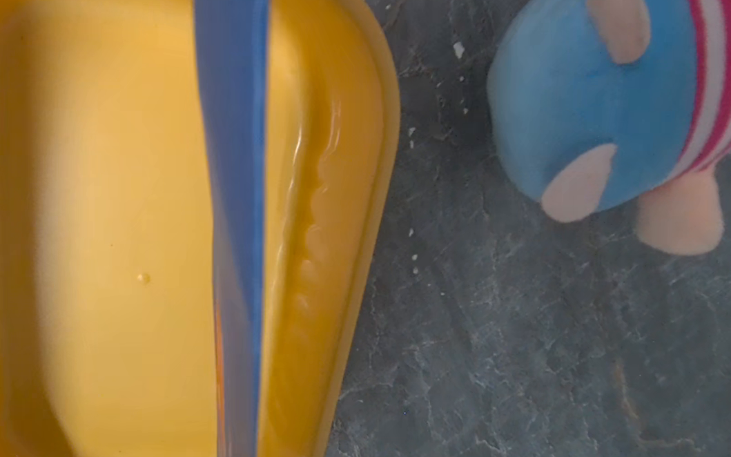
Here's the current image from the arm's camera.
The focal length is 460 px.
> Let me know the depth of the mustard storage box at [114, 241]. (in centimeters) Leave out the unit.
19.3
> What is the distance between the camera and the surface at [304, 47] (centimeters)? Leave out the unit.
19.6
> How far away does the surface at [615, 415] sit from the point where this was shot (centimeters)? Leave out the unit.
34.9
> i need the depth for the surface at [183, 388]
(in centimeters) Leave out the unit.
22.2
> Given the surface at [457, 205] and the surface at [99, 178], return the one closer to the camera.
surface at [99, 178]
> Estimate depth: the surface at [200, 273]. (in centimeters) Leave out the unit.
21.1
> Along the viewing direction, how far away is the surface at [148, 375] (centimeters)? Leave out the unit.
21.3
